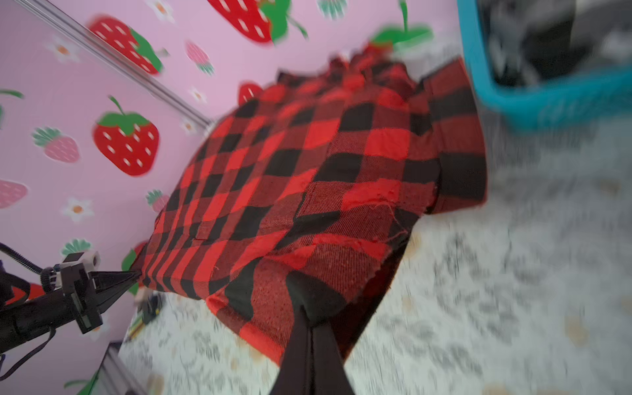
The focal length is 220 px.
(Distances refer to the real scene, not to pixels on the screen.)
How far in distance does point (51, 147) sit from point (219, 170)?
1.740ft

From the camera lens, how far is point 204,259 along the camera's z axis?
0.966 ft

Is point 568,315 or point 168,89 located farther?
point 168,89

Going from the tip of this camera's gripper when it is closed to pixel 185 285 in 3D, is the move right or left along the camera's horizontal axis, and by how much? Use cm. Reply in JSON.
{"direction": "left", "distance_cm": 17.0}

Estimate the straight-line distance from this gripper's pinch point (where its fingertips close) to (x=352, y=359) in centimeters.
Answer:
24.6

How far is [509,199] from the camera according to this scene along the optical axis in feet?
0.826

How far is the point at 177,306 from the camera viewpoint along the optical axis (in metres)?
0.530

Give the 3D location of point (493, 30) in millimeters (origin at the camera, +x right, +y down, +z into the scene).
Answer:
(192, -161, 234)

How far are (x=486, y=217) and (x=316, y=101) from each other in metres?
0.252

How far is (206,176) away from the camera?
414 mm

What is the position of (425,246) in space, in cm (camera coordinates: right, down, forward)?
(14.4, 6.4, 28.3)

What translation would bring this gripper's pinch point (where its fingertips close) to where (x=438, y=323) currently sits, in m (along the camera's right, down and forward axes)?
(0.143, 0.086, 0.154)

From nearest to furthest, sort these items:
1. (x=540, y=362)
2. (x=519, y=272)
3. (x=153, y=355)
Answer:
(x=540, y=362) < (x=519, y=272) < (x=153, y=355)

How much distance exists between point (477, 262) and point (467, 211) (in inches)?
2.21

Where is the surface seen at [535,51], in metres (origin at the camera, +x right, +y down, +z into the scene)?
(0.211, -0.125, 0.209)

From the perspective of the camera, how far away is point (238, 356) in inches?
14.98

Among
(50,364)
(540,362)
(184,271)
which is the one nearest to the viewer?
(540,362)

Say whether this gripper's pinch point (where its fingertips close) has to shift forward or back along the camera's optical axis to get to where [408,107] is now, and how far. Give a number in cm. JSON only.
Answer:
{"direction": "forward", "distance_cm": 13.7}

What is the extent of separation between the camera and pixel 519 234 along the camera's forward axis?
237 millimetres

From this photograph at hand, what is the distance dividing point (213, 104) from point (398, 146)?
2.415 feet

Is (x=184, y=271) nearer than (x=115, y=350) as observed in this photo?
Yes

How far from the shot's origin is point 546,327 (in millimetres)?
204

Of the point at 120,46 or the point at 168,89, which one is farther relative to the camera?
the point at 168,89

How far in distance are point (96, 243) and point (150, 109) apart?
0.416 meters

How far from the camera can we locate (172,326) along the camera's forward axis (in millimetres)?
513

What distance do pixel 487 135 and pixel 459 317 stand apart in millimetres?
215

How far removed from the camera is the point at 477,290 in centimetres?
24.0
